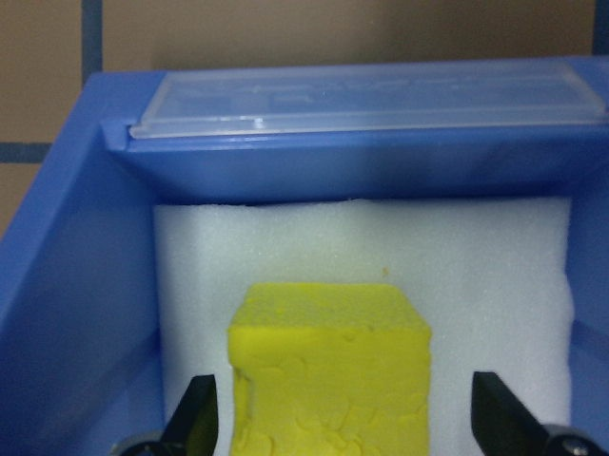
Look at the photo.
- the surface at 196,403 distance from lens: 124 millimetres
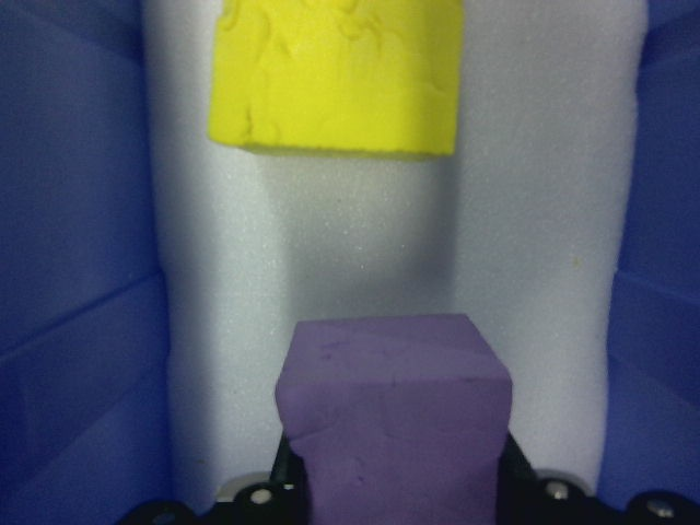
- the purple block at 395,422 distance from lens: 126 millimetres
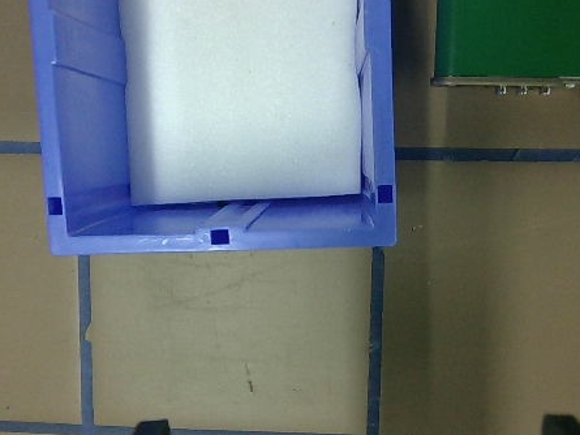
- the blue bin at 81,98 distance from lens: 374 millimetres
